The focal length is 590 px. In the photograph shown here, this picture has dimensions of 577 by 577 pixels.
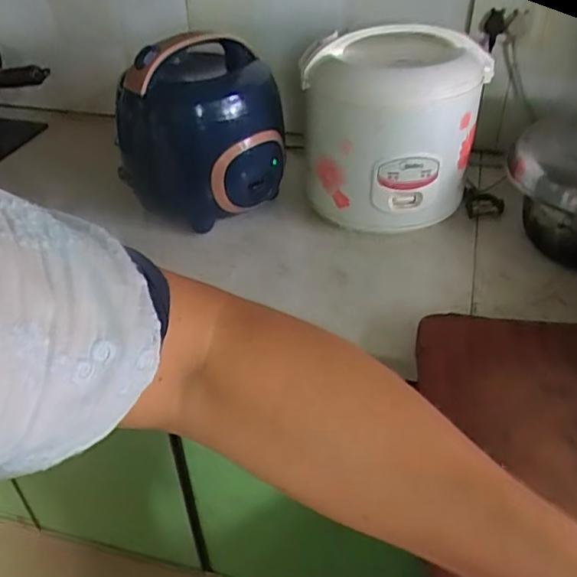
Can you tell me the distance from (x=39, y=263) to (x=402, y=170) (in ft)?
2.205

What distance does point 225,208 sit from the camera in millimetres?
896

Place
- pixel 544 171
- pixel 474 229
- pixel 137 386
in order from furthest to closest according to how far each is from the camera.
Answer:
pixel 474 229 > pixel 544 171 > pixel 137 386

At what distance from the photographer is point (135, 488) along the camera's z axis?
106.8 centimetres

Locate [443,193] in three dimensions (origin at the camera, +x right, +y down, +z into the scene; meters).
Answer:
(0.227, -0.139, 0.859)

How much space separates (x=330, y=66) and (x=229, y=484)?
67.3cm

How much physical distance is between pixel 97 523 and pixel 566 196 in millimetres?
1030

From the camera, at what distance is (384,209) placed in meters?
0.843

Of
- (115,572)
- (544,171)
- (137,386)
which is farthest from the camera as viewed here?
(115,572)

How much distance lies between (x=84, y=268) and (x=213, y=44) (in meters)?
0.749

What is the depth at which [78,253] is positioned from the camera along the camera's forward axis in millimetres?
206

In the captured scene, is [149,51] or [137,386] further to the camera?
[149,51]

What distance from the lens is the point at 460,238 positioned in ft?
3.005

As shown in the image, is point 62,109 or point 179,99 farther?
point 62,109

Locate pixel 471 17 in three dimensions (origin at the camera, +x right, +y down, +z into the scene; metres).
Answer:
(0.312, -0.463, 0.999)

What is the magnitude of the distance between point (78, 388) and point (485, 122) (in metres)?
1.064

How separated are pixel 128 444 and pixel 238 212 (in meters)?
0.430

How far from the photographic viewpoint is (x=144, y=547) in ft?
3.911

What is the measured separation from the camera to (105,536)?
1.193 metres

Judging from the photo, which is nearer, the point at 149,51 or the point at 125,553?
the point at 149,51

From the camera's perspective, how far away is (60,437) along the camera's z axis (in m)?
0.198

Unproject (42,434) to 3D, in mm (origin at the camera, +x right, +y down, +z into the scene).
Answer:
(-80, 47, 190)

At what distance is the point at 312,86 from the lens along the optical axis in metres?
0.824
